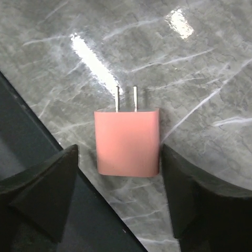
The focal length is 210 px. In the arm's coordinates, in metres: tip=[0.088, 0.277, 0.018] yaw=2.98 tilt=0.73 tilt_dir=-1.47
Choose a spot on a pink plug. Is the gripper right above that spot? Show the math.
Pink plug: pixel (126, 141)
Where the gripper would land: (118, 150)
Gap right in the image ≈ 0.009 m
Gap up in the image ≈ 0.011 m
Image right, in the arm's axes = (cos(yaw), sin(yaw)) = (cos(2.98), sin(2.98)) = (-0.987, 0.161)
Image up, in the arm's axes = (-sin(yaw), cos(yaw)) = (-0.161, -0.987)
Move = gap right * image right + gap up * image up = 0.009 * (-0.987, 0.161) + 0.011 * (-0.161, -0.987) = (-0.011, -0.009) m
New position = tip + move = (0.088, 0.277) + (-0.011, -0.009) = (0.077, 0.268) m
Length of the move = sqrt((-0.011)^2 + (-0.009)^2) = 0.014 m
Lined up (within 0.02 m)? 0.014 < 0.02, so yes
